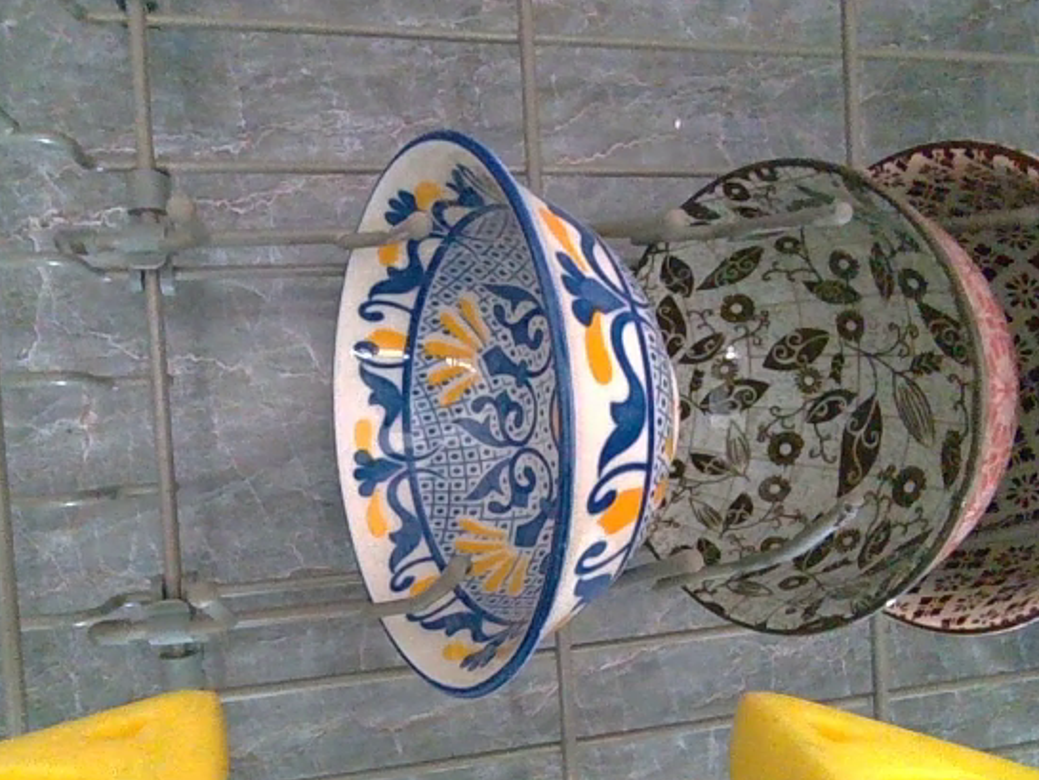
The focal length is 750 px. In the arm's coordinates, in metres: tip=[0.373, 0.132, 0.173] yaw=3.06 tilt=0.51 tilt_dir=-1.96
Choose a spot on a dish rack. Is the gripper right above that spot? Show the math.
Dish rack: at (180, 611)
Where the gripper would land: (414, 595)
Gap right in the picture ≈ -0.060 m
Gap up in the picture ≈ -0.004 m
Picture right, in the arm's axes = (cos(yaw), sin(yaw)) = (cos(3.06), sin(3.06)) = (-0.997, 0.082)
Picture up, in the arm's axes = (-sin(yaw), cos(yaw)) = (-0.082, -0.997)
Move = gap right × picture right + gap up × picture up = -0.060 × (-0.997, 0.082) + (-0.004) × (-0.082, -0.997) = (0.060, -0.001) m
Target = tip + move = (0.373, 0.132) + (0.060, -0.001) = (0.433, 0.131) m
Distance to move = √(0.060² + (-0.001)²) = 0.060 m
Lined up (within 0.02 m)? 0.060 ≥ 0.02, so no
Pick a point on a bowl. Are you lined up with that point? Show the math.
Bowl: at (506, 414)
Where the gripper would land: (414, 595)
Gap right in the picture ≈ 0.027 m
Gap up in the picture ≈ 0.048 m
Picture right, in the arm's axes = (cos(yaw), sin(yaw)) = (cos(3.06), sin(3.06)) = (-0.997, 0.082)
Picture up, in the arm's axes = (-sin(yaw), cos(yaw)) = (-0.082, -0.997)
Move = gap right × picture right + gap up × picture up = 0.027 × (-0.997, 0.082) + 0.048 × (-0.082, -0.997) = (-0.031, -0.046) m
Target = tip + move = (0.373, 0.132) + (-0.031, -0.046) = (0.342, 0.086) m
Distance to move = √((-0.031)² + (-0.046)²) = 0.055 m
Lined up (within 0.02 m)? 0.055 ≥ 0.02, so no
